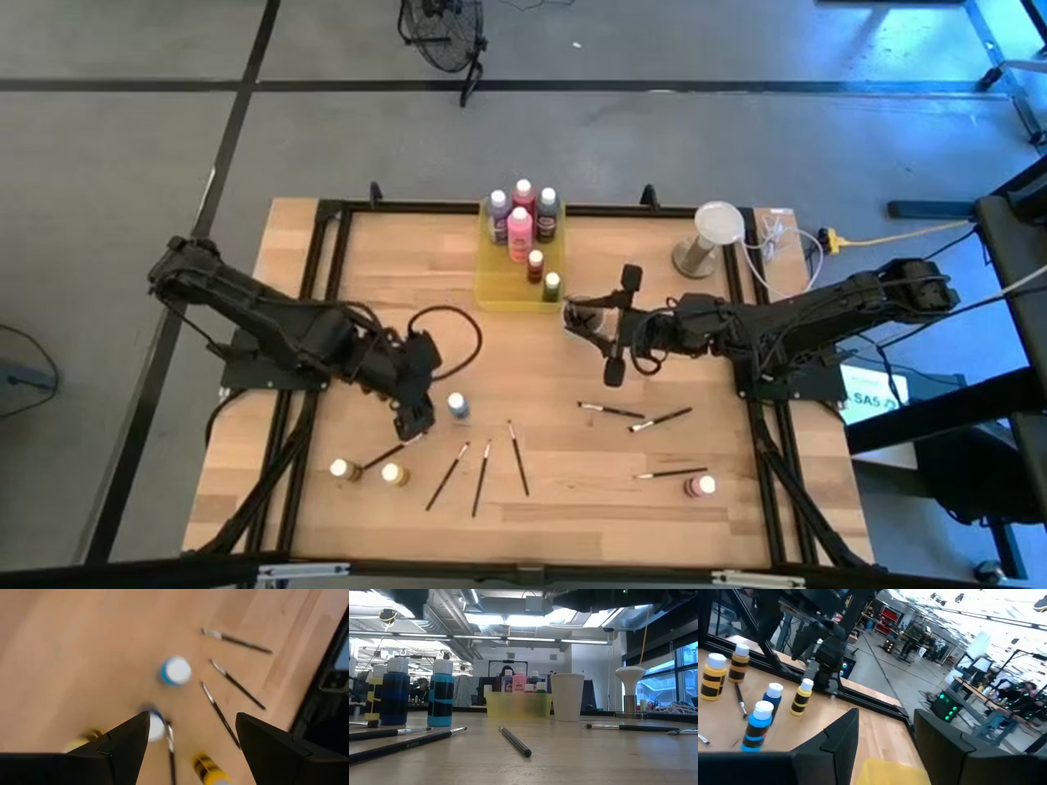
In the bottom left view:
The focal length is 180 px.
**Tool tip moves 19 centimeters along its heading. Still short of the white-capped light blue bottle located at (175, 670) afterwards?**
No

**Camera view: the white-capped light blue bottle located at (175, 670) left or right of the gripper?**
Left

